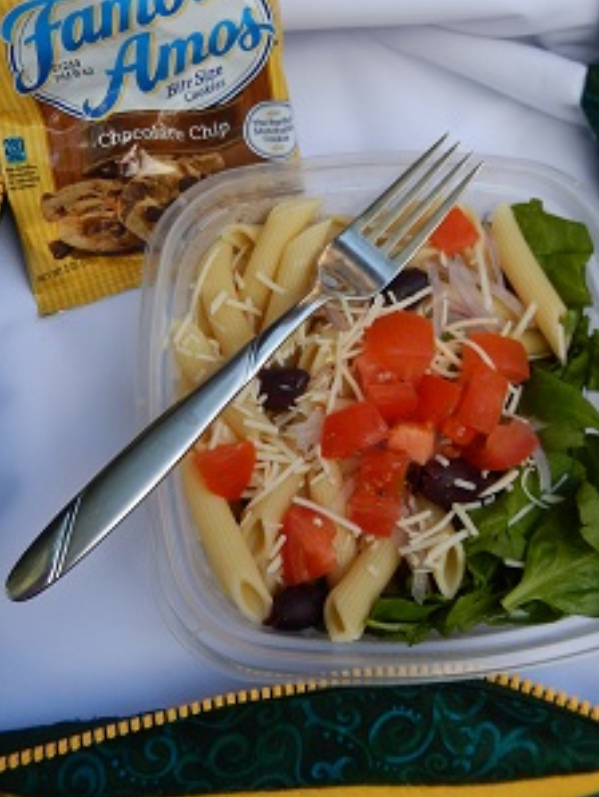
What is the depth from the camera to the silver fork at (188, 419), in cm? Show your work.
Opposite edges: (18, 603), (469, 152)
True span parallel to the image plane ~ 18.9 cm
Apparent span = sqrt((469 - 18)**2 + (603 - 152)**2) = 638 px
Focal length ~ 930 px
Depth = focal length * true span / apparent span = 930 * 18.9 / 638 = 27.6 cm
